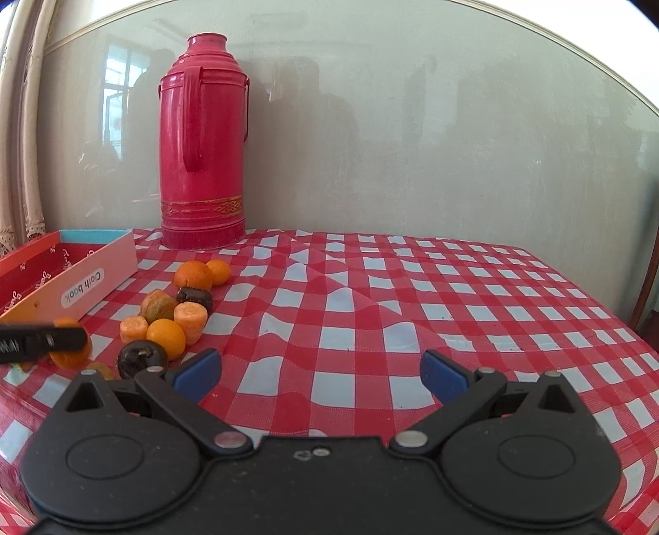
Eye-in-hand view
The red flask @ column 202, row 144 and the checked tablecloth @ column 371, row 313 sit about 33.2 cm from each other.
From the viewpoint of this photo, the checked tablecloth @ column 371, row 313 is 30.0 cm away.
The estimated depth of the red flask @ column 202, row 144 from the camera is 39.0 cm.
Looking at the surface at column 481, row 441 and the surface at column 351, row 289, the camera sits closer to the surface at column 481, row 441.
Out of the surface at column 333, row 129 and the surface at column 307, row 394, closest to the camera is the surface at column 307, row 394.
